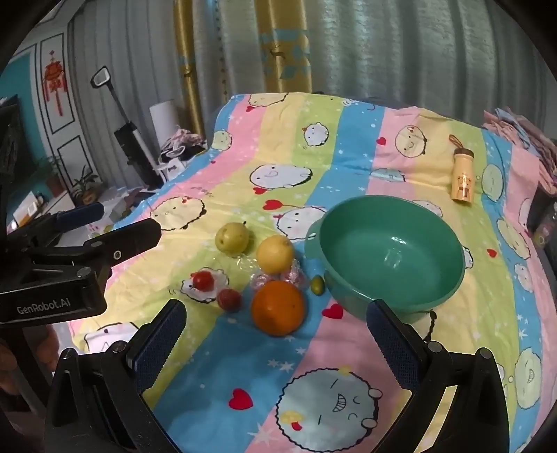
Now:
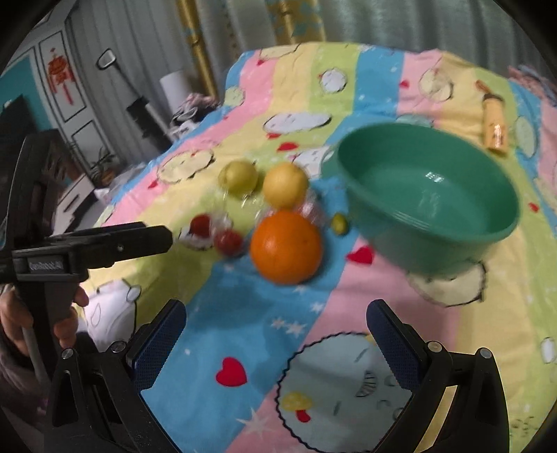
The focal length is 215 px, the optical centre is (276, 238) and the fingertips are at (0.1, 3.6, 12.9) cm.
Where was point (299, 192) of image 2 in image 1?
[287, 263]
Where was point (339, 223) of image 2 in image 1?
[317, 285]
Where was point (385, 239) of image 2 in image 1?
[351, 299]
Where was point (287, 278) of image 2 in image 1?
[280, 331]
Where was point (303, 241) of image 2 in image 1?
[292, 305]
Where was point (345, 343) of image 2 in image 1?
[322, 375]
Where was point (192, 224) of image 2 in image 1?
[194, 280]
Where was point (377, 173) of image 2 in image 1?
[350, 239]
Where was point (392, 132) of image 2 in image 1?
[365, 206]
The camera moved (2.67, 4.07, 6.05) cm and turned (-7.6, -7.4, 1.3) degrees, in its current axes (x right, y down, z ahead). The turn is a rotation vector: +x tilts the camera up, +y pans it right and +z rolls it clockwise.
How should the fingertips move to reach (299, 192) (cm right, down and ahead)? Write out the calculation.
Match in image 1: (287, 263)
Lens distortion: small
Corrected for the turn = (287, 263) rotated by (7.6, 7.4, -1.3) degrees = (315, 234)
Parallax in y = 234 - 192 = 42 px
Pixels from centre = 234 - 238 = -4 px
Depth = (focal length * move down - pixels from centre * move ahead) / parallax = (215 * 4.07 - (-4) * 6.05) / 42 = (875.05 - (-24.2)) / 42 = 899.25 / 42 = 21.4 cm
Right of the camera = (x - centre x) * depth / focal length = (299 - 276) * 21.4 / 215 = 2.3 cm
Down from the camera = (y - centre y) * depth / focal length = (192 - 238) * 21.4 / 215 = -4.6 cm
From the fingertips = (right, down, depth) - fingertips = (2.3, -4.6, 21.4) - (0.1, 3.6, 12.9) = (2.2, -8.2, 8.5) cm
Between the fingers? no
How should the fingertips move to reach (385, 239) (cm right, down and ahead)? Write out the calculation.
Match in image 1: (351, 299)
Lens distortion: too large to triangulate
Depth by eye ≈ 14.8 cm
Right of the camera ≈ 8.2 cm
Down from the camera ≈ 0.1 cm
From the fingertips = (right, down, depth) - fingertips = (8.2, 0.1, 14.8) - (0.1, 3.6, 12.9) = (8.1, -3.5, 1.9) cm
Between the fingers? no
